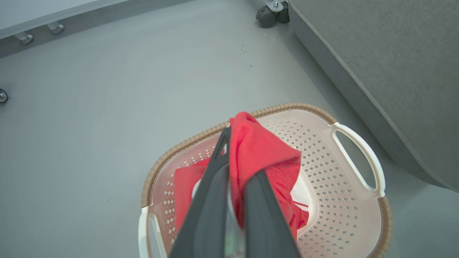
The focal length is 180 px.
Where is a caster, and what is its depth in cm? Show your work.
Position in the image: (266, 17)
Edge pixels: (257, 11), (274, 24)
Apparent span = √((274 - 257)² + (24 - 11)²) = 21 px
Real span ≈ 6.3 cm
Depth = focal length · real span / apparent span = 180 · 6.3 / 21 = 54.0 cm
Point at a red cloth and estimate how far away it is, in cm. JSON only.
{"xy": [260, 151], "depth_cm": 8.3}
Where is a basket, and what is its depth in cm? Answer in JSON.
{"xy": [346, 231], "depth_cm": 26.4}
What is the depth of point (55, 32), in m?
0.475
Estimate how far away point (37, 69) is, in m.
0.433
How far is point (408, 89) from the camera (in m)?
0.273
